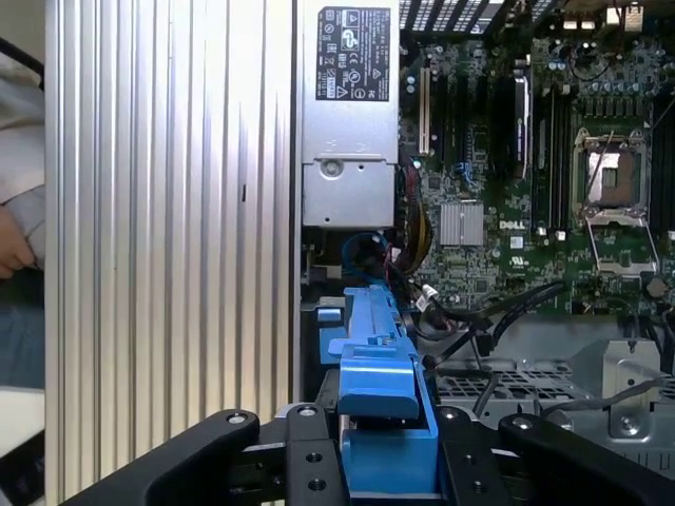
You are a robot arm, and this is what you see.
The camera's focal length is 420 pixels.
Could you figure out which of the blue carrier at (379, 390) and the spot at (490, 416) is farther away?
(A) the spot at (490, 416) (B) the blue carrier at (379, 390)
(A)
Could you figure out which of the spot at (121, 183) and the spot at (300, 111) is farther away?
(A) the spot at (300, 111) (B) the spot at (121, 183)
(B)
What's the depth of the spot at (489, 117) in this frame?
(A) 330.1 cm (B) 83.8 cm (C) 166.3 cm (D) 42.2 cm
(D)
